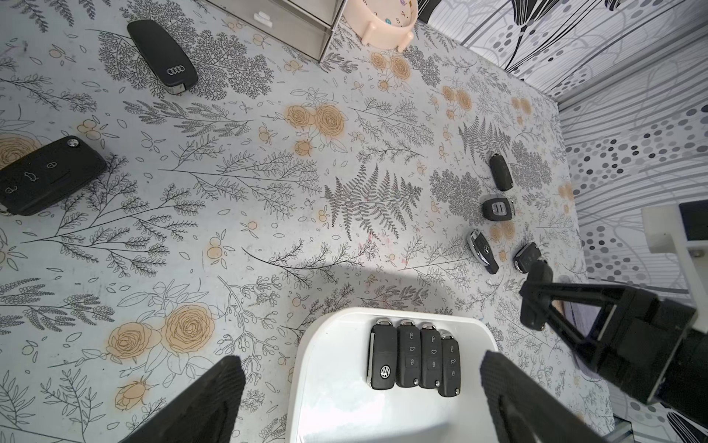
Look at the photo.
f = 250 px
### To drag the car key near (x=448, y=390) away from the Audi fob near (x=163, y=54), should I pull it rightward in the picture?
Yes.

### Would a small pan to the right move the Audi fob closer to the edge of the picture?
Yes.

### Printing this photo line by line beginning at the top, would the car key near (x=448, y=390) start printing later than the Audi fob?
Yes.

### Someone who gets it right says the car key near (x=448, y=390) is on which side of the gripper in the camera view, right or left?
Right.

